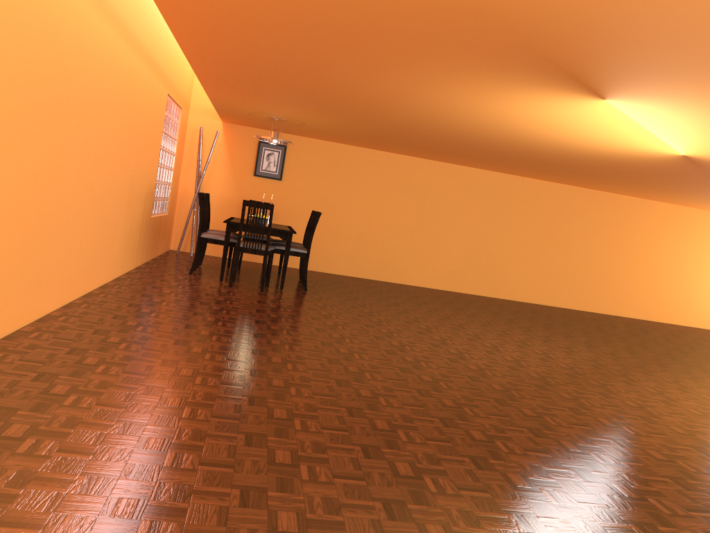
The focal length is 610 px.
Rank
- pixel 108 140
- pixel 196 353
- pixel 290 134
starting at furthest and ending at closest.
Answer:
1. pixel 290 134
2. pixel 108 140
3. pixel 196 353

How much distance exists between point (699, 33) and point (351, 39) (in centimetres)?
159

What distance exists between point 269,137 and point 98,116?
107 inches

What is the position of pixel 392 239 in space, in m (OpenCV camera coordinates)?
(0.51, -0.37, 8.31)

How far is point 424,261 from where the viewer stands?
8407mm

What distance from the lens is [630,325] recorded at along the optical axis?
7.88 metres

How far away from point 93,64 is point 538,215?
644cm

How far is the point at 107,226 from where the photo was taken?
4513mm

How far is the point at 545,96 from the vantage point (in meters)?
3.68

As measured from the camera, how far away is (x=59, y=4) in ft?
9.71

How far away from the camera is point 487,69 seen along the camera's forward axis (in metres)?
3.31

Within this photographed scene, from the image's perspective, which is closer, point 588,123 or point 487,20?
point 487,20

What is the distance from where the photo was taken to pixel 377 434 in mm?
2412

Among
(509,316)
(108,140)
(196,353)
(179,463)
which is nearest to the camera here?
(179,463)

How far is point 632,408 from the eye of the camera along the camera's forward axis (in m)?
3.52

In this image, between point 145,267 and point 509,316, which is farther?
point 509,316

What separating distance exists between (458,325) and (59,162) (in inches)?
140

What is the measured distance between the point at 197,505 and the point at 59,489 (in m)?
0.36

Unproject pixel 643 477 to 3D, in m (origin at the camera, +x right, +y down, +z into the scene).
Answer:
(1.14, 0.83, 2.42)

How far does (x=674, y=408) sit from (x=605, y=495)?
1823mm

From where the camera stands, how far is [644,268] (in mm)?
8885

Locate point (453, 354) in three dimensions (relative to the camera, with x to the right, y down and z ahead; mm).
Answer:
(669, 603, 4193)

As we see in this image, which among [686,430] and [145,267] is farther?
[145,267]
